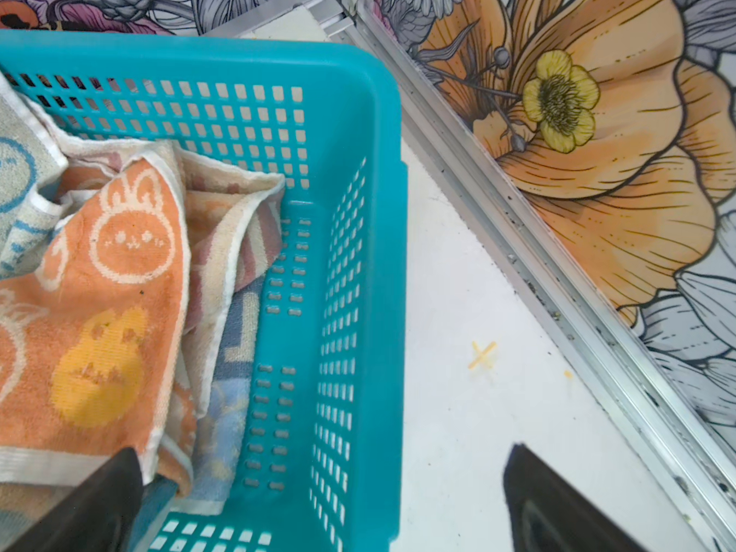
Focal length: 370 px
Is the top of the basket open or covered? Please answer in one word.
Open
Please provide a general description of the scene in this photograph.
A teal plastic basket with perforated sides stands on a white surface and holds several patterned towels, including an orange one with rabbit-like designs. A metal track runs diagonally beside it, with a large floral pattern beyond. Two dark gripper fingers are visible at the bottom edge of the image.
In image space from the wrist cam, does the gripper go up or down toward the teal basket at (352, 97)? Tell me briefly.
Up in the wrist-cam view.
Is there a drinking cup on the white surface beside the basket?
No, there is not.
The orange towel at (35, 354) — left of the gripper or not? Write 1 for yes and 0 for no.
1
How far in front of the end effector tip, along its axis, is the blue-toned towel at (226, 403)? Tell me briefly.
About 4.1 inches along the axis.
